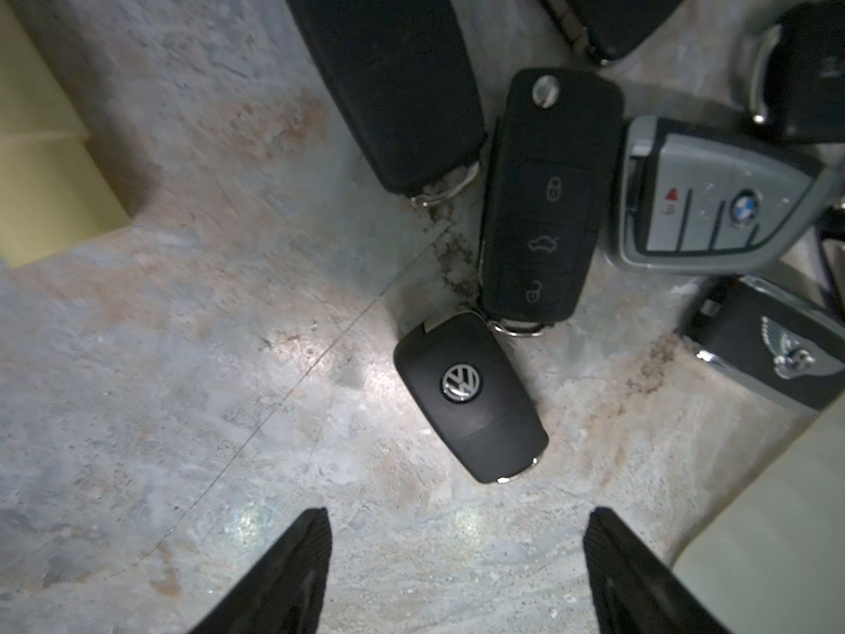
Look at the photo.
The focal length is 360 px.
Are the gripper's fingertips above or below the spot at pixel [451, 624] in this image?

above

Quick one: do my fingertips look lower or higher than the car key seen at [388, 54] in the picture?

lower

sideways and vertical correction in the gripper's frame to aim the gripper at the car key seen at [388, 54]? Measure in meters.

left 0.015 meters, up 0.103 meters

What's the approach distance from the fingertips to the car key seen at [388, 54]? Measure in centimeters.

3.7 centimeters

